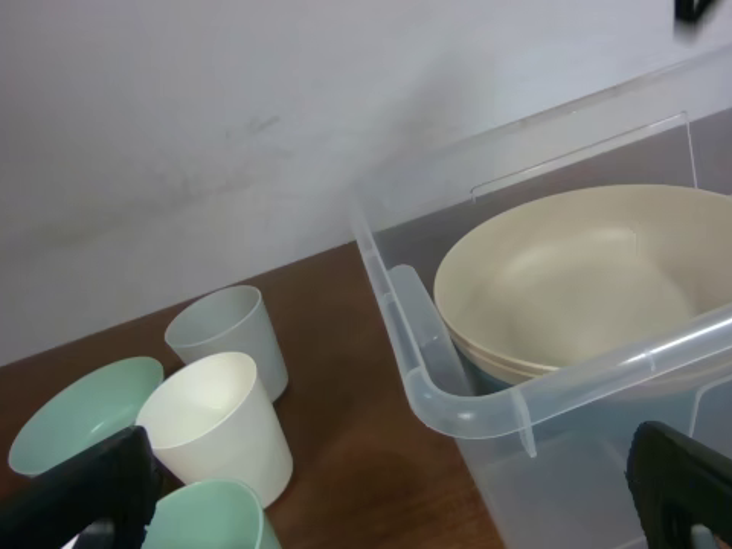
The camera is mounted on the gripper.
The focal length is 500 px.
Operator: What's the depth of the spot at (57, 28) in this frame? I need it in cm.
Robot: 50.3
Operator: does the spot at (301, 353) exceed 28 centimetres in distance from the camera
Reply YES or NO.
Robot: YES.
Operator: I need to know: is the spot at (449, 462) over 20 centimetres from the camera? Reply YES or NO.
Robot: YES.
Operator: Determine the distance from the spot at (633, 130) to the spot at (293, 443). I need it in cm.
Robot: 36.2
Operator: Find the depth of the spot at (285, 148). I need it in cm.
Robot: 57.1
Operator: what is distance of the spot at (633, 130) to the camera
I need it in cm.
Robot: 38.8
Operator: Distance from the spot at (182, 334) to the spot at (285, 148)? I need it in cm.
Robot: 26.7
